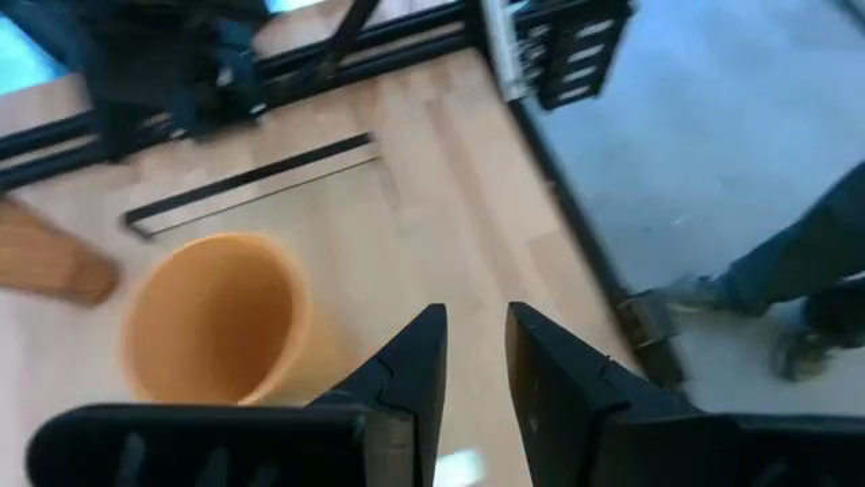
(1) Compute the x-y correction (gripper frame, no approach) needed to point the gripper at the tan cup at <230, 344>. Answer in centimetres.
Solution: 12.9cm to the left; 8.2cm down
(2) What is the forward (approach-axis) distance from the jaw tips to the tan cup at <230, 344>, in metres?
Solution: 0.120m
